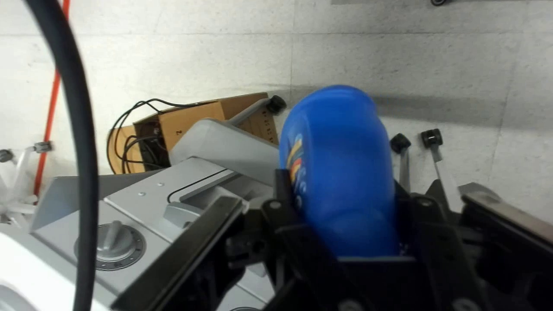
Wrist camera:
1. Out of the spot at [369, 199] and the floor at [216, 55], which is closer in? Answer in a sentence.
Looking at the spot at [369, 199] and the floor at [216, 55], the camera sits closer to the spot at [369, 199].
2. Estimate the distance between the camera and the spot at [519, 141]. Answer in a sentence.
The spot at [519, 141] is at a depth of 865 mm.
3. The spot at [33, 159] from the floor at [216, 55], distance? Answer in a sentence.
Taking depth into account, the spot at [33, 159] and the floor at [216, 55] are 1250 mm apart.
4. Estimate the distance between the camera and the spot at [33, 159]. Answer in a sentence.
From where the picture was taken, the spot at [33, 159] is about 1686 mm away.
